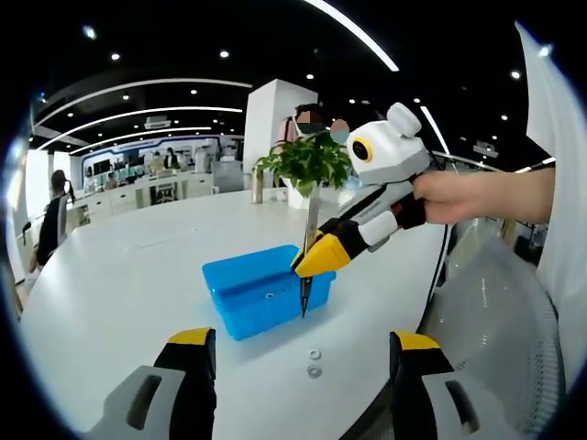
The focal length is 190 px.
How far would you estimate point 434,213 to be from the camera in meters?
0.188

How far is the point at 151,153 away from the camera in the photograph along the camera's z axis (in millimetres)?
3588

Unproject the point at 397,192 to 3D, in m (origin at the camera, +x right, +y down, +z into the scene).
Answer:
(0.084, -0.041, 0.158)

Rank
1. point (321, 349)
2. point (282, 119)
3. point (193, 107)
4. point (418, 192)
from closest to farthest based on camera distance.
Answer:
point (418, 192), point (321, 349), point (282, 119), point (193, 107)

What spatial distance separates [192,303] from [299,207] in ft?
2.113

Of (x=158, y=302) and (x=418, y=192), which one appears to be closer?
(x=418, y=192)

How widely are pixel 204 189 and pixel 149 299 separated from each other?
2673 millimetres

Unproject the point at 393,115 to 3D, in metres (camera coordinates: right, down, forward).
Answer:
(0.086, -0.119, 0.145)

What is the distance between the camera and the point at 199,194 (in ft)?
8.172

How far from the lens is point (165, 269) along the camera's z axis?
0.328m

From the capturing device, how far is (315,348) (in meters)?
0.210

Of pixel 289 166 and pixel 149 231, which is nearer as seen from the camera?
pixel 149 231

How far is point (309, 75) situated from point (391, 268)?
11.040ft

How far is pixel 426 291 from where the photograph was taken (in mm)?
318

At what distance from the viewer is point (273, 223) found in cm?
63.4

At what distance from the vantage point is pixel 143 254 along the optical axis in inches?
14.36

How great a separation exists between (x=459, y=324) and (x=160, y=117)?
6.109 meters
